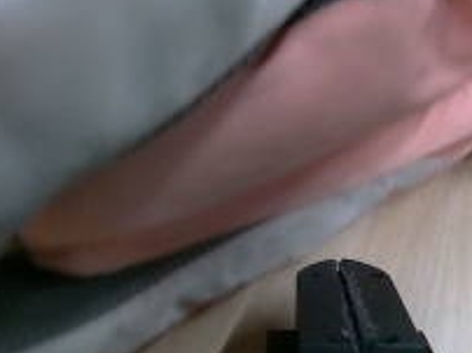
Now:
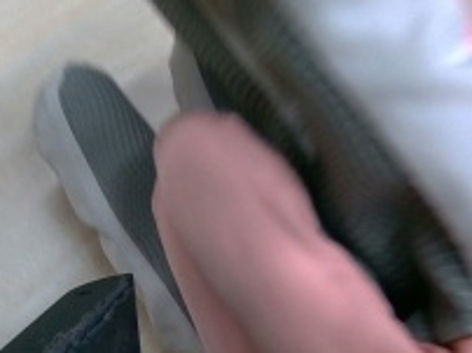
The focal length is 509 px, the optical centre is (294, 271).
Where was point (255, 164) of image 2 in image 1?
out of view
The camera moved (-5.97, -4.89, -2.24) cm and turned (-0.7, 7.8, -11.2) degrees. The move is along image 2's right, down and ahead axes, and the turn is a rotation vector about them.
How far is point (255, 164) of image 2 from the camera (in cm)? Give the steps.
Same point in image 1: out of view, so can't triangulate
Depth ≈ 7.2 cm
